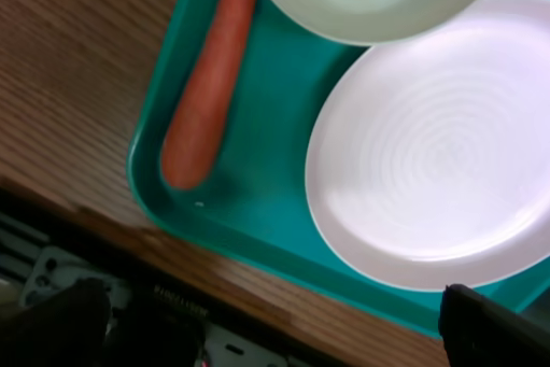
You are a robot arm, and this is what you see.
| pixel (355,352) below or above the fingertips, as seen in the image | below |
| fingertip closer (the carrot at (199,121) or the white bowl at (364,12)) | the carrot |
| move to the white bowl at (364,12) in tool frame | 0.045 m right, 0.068 m up and 0.121 m forward |
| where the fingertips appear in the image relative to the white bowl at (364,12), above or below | below |
